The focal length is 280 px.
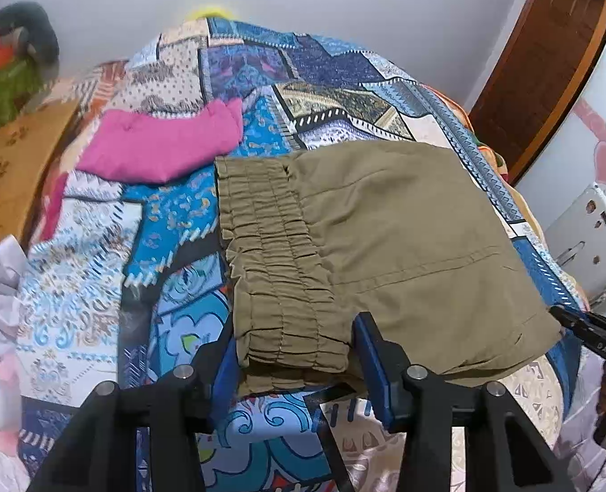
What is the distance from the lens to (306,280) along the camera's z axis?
13.5cm

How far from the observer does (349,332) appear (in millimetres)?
115

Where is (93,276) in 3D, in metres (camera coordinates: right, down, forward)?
(-0.203, 0.029, 0.210)

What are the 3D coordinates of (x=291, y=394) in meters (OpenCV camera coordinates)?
(-0.006, 0.078, 0.130)

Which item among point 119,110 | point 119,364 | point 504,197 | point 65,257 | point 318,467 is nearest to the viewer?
point 318,467

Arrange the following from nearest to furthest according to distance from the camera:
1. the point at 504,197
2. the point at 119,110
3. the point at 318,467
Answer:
the point at 318,467
the point at 119,110
the point at 504,197

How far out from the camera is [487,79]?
158.0 centimetres

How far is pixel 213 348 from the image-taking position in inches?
3.55

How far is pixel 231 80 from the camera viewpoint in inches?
19.13

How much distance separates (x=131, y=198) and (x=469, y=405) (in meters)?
0.37

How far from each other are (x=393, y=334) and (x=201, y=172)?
28.6 cm

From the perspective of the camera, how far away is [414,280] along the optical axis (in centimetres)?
14.7

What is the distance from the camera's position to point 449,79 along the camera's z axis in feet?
5.44

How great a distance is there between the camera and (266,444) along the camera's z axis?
0.370 ft

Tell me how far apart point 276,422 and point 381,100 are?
522 mm

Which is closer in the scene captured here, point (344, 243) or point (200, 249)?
point (344, 243)

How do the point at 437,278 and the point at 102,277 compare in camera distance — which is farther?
the point at 102,277

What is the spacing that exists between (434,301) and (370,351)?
0.07 m

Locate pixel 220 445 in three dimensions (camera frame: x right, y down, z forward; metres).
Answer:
(-0.043, 0.105, 0.113)

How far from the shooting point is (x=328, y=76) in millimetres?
515

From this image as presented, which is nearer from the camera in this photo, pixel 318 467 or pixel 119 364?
pixel 318 467

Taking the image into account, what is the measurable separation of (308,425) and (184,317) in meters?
0.11

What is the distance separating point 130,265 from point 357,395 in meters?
0.24
